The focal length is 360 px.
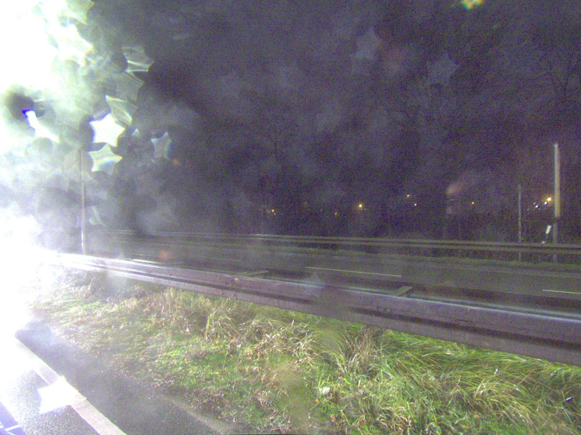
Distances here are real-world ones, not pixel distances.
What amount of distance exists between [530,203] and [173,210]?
2732 centimetres

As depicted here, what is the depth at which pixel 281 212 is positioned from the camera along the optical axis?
49449 mm

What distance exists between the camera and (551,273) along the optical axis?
10855 millimetres

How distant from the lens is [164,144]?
55947 millimetres

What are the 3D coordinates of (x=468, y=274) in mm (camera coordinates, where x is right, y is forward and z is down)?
(4791, 10077, 1499)

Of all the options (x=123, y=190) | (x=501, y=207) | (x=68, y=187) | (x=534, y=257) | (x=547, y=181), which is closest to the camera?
(x=534, y=257)

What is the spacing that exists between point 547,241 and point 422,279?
26.0 ft

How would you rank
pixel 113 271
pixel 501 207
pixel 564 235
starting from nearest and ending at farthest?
pixel 113 271 < pixel 564 235 < pixel 501 207

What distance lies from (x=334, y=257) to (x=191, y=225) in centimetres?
1755

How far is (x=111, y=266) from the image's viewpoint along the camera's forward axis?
6.48 m

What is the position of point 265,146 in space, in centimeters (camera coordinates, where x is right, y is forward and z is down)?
(-337, 4862, -933)

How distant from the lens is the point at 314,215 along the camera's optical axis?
32.3m

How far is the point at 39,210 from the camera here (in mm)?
56736

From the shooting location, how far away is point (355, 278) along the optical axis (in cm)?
906

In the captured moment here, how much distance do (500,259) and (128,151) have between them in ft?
236

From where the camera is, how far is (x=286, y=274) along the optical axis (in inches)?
375

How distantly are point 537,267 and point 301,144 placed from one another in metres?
27.6

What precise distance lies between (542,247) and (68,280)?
13.1 m

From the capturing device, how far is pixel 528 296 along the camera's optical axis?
1156 centimetres

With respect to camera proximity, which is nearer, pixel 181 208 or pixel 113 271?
pixel 113 271

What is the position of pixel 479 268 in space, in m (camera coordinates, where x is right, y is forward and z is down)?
(6.05, 11.98, 1.57)

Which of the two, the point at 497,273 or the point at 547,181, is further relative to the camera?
the point at 547,181

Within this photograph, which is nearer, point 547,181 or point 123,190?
point 547,181
